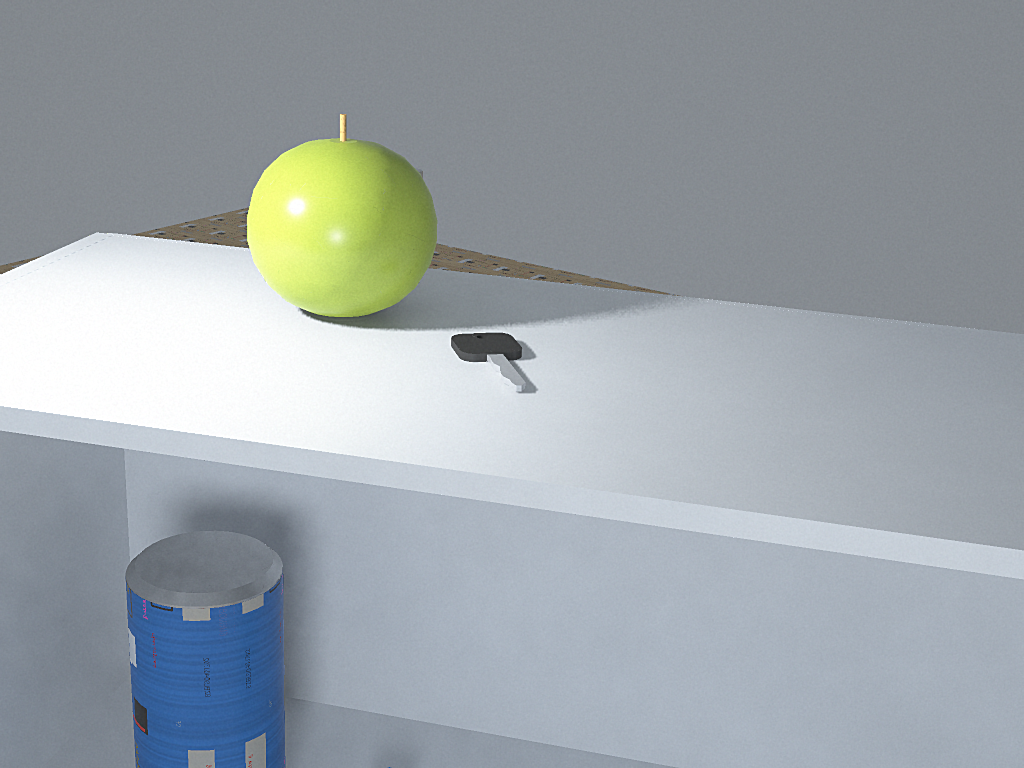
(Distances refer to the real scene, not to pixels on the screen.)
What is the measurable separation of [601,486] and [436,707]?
0.32 m

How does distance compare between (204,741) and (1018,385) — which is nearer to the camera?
(1018,385)

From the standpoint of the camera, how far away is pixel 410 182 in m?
0.54

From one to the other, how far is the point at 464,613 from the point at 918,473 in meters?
0.30

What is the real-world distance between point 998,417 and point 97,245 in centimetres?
39.9

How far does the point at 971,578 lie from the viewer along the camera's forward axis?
61.9cm

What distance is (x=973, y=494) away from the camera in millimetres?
426

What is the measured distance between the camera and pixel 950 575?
62.1 centimetres

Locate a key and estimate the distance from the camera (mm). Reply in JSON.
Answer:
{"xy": [492, 353], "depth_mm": 520}

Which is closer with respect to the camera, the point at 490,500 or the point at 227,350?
the point at 490,500

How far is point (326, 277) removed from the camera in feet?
1.74

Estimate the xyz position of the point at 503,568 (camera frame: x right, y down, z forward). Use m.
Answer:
(-0.004, 0.088, 0.674)

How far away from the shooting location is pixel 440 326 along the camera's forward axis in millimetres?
558

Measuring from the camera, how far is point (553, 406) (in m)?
0.48

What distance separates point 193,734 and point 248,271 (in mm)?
199

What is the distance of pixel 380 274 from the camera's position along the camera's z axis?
534 millimetres

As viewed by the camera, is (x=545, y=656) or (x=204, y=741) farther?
(x=545, y=656)

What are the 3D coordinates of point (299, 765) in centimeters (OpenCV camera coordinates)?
(-10.1, 18.2, 67.4)
